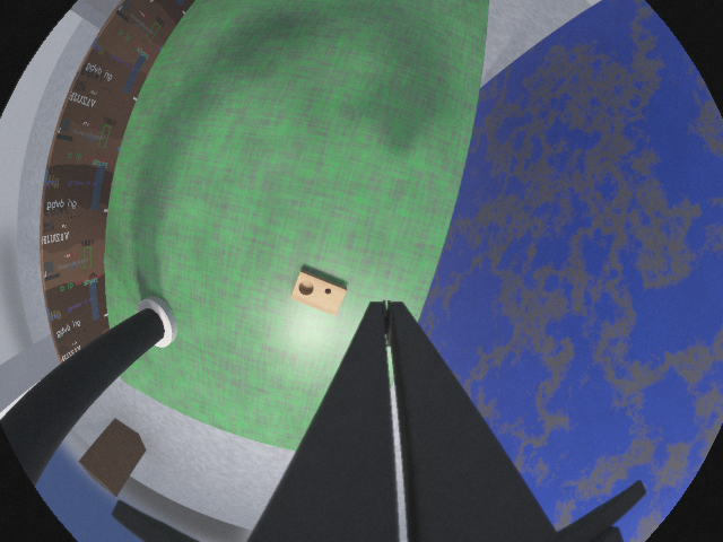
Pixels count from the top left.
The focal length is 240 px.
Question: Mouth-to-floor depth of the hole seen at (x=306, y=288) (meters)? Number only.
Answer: 0.014

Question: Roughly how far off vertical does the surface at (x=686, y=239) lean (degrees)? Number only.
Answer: 0

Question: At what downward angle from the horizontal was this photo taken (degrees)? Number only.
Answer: 77

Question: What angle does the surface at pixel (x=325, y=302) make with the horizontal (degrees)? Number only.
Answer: 0

